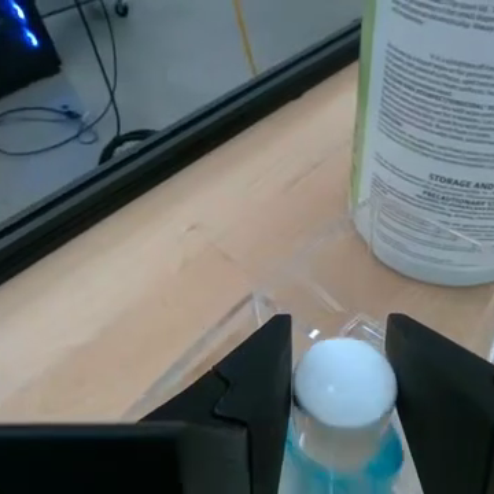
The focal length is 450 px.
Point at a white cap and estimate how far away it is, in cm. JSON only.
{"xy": [345, 378], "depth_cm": 9.3}
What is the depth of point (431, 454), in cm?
8.0
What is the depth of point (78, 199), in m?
0.241
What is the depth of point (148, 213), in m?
0.259
